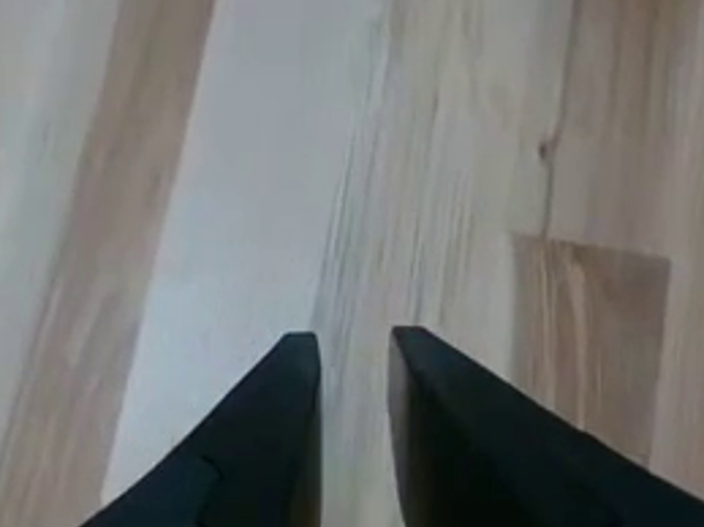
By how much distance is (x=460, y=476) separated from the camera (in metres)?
0.080

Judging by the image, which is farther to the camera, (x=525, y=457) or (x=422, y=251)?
(x=422, y=251)

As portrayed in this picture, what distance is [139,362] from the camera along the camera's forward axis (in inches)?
8.95

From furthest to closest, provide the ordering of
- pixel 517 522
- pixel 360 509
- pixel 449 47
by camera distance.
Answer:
1. pixel 449 47
2. pixel 360 509
3. pixel 517 522

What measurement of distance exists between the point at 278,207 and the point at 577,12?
9.8 cm

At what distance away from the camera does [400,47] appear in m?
0.243

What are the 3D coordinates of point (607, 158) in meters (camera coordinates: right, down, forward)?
(0.067, -0.028, 0.238)

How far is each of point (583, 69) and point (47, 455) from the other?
0.573 feet

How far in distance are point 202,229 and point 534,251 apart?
8.7cm

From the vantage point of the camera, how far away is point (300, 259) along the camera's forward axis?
23.3 centimetres

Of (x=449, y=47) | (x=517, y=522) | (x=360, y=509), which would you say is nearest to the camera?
(x=517, y=522)

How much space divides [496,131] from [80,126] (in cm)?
11.4

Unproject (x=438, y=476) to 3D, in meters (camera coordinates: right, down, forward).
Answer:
(0.008, 0.020, 0.087)

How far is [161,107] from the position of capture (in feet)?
0.784

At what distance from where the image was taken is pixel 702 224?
235 millimetres

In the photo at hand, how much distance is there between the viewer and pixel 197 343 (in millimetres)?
228

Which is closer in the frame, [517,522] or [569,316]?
[517,522]

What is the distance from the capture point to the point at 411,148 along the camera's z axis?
0.238m

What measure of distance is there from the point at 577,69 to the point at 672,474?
10.6 centimetres

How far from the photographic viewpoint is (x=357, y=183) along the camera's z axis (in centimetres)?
23.6

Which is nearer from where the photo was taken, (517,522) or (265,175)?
(517,522)

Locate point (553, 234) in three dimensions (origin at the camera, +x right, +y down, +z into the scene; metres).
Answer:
(0.051, -0.008, 0.234)
